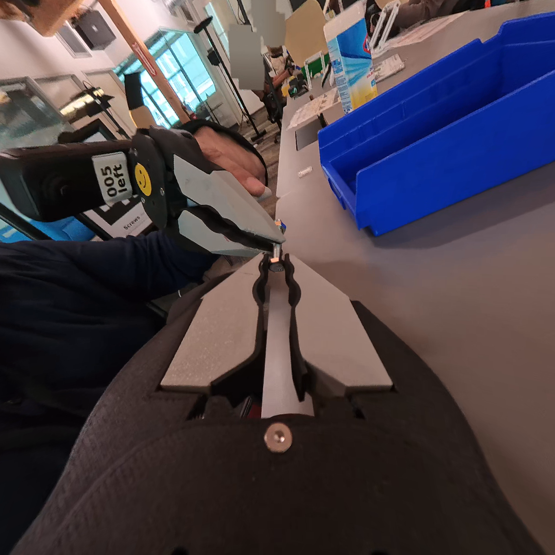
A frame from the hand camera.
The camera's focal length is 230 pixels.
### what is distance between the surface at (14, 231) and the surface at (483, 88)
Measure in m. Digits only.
2.065

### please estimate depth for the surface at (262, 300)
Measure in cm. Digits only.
11.3

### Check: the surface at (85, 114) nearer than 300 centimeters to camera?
yep

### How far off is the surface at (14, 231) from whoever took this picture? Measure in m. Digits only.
1.333

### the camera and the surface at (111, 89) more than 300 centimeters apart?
yep

